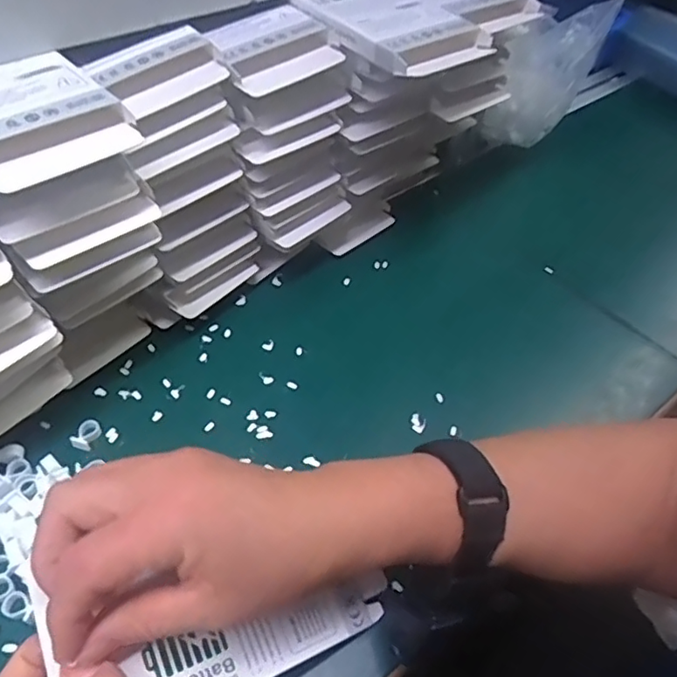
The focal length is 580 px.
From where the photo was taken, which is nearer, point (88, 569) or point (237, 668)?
point (88, 569)

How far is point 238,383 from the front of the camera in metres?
0.406

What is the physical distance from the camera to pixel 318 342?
0.437 metres

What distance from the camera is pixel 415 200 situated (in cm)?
55.9

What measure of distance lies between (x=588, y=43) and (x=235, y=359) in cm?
45.0

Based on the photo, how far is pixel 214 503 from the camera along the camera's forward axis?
0.736ft

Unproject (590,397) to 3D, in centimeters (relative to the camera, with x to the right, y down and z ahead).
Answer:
(18.8, 4.5, 43.9)

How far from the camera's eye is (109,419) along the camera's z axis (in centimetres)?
37.9

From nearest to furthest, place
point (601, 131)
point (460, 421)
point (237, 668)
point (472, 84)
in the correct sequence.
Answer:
point (237, 668) < point (460, 421) < point (472, 84) < point (601, 131)

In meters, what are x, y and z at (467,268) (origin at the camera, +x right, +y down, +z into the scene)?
(0.112, -0.060, 0.516)

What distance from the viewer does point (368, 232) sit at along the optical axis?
51.8 cm

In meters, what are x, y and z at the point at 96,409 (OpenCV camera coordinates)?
(-0.162, 0.048, 0.384)

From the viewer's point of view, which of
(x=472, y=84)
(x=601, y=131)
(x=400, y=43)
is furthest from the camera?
(x=601, y=131)

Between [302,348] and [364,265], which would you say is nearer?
[302,348]

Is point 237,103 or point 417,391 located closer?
point 237,103

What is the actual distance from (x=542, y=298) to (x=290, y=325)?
21.3 cm

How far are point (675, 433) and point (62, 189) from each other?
0.354 meters

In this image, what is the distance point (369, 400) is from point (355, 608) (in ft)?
0.475

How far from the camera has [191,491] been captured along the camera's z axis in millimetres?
224

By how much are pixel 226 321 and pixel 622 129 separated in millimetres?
650

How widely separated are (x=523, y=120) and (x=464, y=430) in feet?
1.133

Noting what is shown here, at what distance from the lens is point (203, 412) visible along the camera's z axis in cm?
38.9

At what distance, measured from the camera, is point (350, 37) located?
14.94 inches
